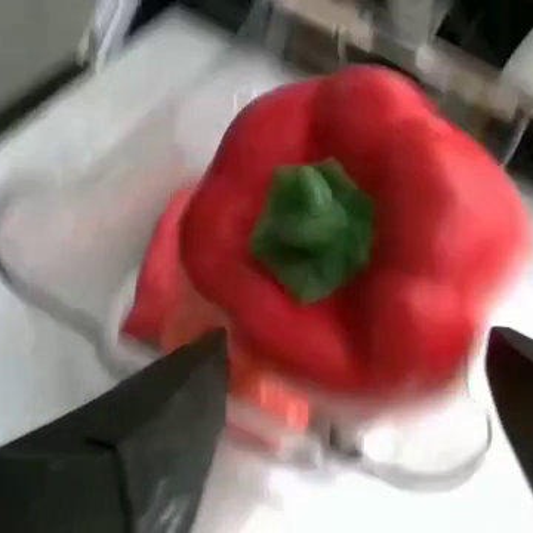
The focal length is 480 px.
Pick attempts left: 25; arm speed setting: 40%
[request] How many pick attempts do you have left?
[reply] I have 25 pick attempts left.
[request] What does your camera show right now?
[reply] A red bell pepper with a green stem is close to the camera above a white surface, with dark gripper jaws at the edges and blurry red and clear-looking items behind it.
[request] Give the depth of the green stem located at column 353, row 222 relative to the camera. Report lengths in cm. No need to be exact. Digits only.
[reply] 9
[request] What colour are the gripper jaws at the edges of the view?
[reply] Dark grey or black
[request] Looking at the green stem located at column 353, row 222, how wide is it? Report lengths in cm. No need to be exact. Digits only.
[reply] 2
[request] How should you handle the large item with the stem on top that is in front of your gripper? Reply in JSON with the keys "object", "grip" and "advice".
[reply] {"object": "red bell pepper", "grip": "gentle", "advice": "Close your jaws around the sides of the body and avoid pulling on the stem."}
